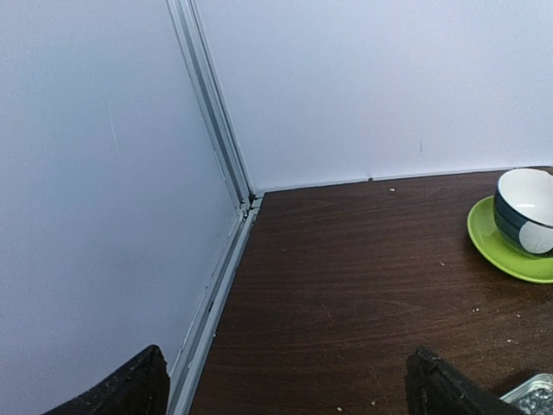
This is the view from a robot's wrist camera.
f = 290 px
the camera and point x=359, y=35 more than 21 inches apart?
No
Point x=284, y=176 and point x=401, y=264: which one is nearer to the camera?
Point x=401, y=264
Relative to the camera, is point x=184, y=364 nearer than point x=380, y=370?
No
need distance point x=380, y=370 to point x=100, y=258
9.7 inches
Given point x=408, y=129 and point x=100, y=258, return the one farther from the camera.
Point x=408, y=129
Could you tell me how far apart point x=184, y=364 and point x=284, y=176 really are?
13.5 inches
